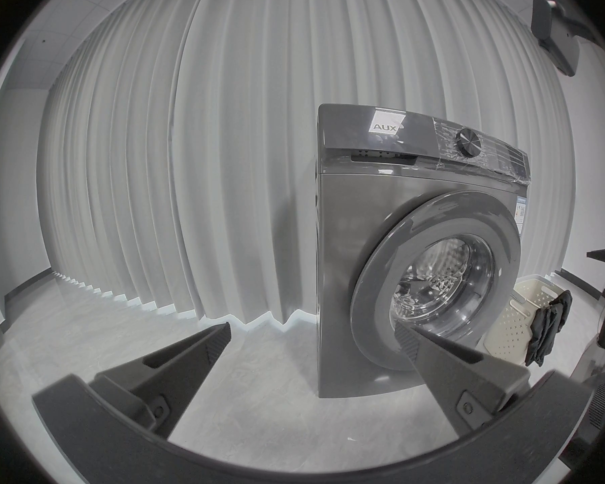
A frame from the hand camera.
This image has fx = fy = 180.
Query: If you stretched a string from pixel (444, 315) straight to the machine near (418, 249), how long would it be (centimetres)? Round it. Format: JSON
Result: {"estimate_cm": 32}
Query: Is the machine near (418, 249) nearer the camera than pixel (152, 217) is? Format: JSON
Result: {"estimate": true}
Query: Camera-to-pixel (444, 315) range (centimetres)? Round it. Format: JSON
Result: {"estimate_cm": 41}
Query: If I'm looking through this camera, how far away is pixel (248, 111) (centimetres)? Round it. Format: JSON
Result: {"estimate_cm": 59}
Query: Which would the camera see as farther away: pixel (164, 118) or pixel (386, 387)? Format: JSON
Result: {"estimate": "pixel (164, 118)"}
Query: Estimate the camera's range to pixel (170, 273). I need it in centimetres. Round it. Format: JSON
Result: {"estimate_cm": 85}
Query: Depth reading at pixel (200, 116) (centimetres)? Round it. Format: JSON
Result: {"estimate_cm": 63}
